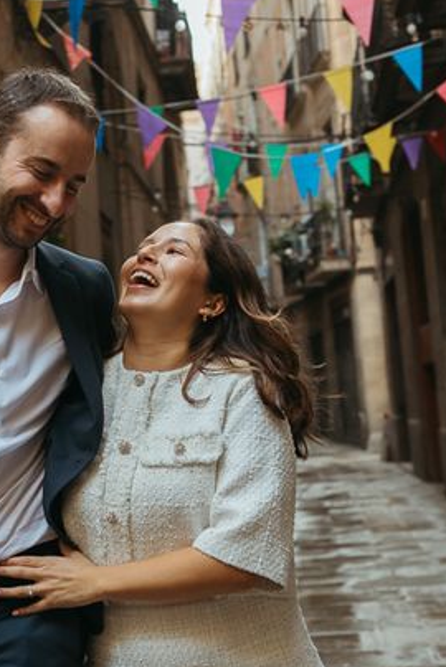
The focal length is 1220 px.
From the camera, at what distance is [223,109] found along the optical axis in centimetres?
6115

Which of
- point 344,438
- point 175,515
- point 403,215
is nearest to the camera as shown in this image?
point 175,515

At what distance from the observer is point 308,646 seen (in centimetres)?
255

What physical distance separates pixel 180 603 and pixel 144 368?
19.7 inches

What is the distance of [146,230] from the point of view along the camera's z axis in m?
18.5

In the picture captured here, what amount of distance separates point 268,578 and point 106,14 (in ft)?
46.0

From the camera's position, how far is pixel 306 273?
98.5 ft

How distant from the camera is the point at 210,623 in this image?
2.41 metres

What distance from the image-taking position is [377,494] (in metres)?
16.2

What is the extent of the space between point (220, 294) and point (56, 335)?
0.37m

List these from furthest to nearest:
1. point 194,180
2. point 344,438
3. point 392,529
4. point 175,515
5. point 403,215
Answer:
point 194,180
point 344,438
point 403,215
point 392,529
point 175,515

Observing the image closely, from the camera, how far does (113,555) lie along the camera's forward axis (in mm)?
2416

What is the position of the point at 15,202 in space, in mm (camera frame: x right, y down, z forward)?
(-416, -263, 2426)

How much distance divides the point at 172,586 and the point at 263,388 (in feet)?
1.42

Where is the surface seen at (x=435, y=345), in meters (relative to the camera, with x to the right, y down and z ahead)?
(2.65, 0.15, 15.41)

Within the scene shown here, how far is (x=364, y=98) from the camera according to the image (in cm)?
1833

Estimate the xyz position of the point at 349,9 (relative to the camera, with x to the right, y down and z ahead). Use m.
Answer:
(0.84, -2.15, 8.07)

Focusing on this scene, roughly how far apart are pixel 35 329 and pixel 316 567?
7862mm

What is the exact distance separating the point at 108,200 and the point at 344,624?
9.19m

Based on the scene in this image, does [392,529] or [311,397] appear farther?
[392,529]

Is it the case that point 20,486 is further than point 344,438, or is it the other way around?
point 344,438

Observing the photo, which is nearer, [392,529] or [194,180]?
[392,529]

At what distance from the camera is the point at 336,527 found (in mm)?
12790
